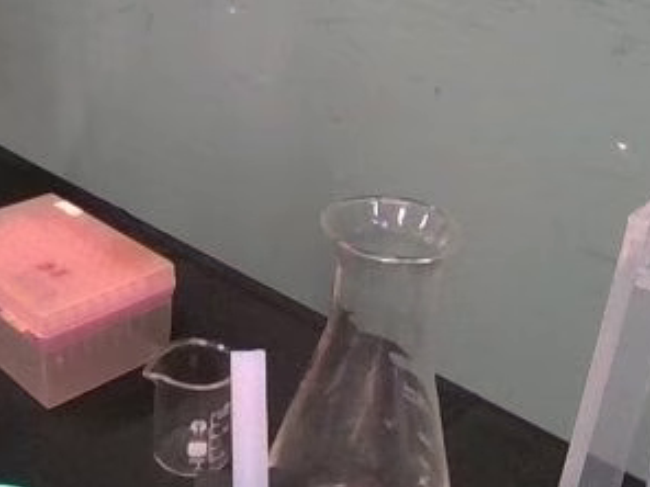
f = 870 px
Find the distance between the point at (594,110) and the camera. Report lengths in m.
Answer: 0.657m
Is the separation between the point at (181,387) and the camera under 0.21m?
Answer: nope
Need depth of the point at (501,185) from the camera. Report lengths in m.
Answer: 0.727m
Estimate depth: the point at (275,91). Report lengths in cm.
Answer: 85.1cm
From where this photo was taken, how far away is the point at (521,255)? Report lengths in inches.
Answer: 29.0in
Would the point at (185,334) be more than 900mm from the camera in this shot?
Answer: nope
